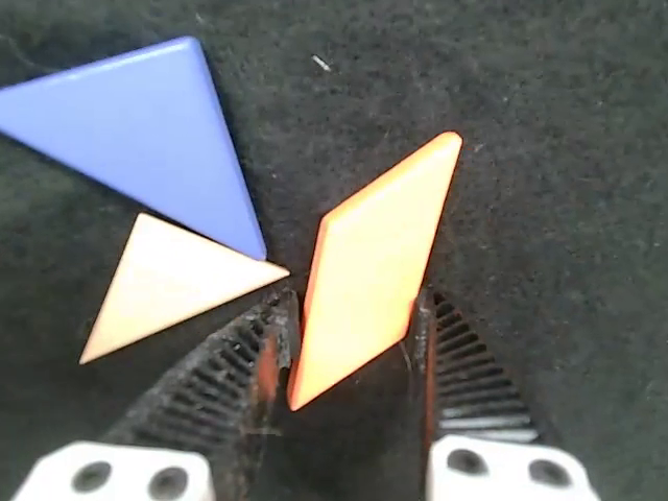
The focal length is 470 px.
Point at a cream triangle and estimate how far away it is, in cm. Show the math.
Location: (172, 282)
Endpoints: (139, 214), (185, 320)
Apparent size = sqrt((185 - 139)**2 + (320 - 214)**2) = 116 px
Actual size ~ 2.7 cm
Depth = focal length * actual size / apparent size = 470 * 2.7 / 116 = 10.9 cm
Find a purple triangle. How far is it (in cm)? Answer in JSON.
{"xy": [147, 124], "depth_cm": 9.8}
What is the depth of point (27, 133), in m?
0.095
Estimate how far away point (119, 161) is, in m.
0.099
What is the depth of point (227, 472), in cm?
8.0
